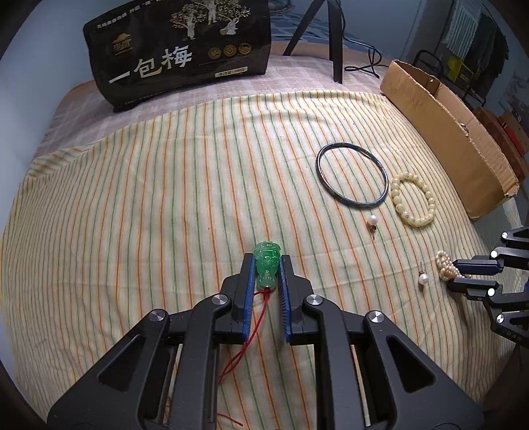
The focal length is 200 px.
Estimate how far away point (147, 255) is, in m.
0.120
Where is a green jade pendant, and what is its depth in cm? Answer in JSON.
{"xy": [267, 253], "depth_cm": 12.3}
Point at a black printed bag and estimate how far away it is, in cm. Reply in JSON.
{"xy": [188, 54], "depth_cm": 18.7}
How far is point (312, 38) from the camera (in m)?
0.460
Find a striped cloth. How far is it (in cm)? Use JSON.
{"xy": [135, 221], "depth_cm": 13.0}
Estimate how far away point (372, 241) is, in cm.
13.5
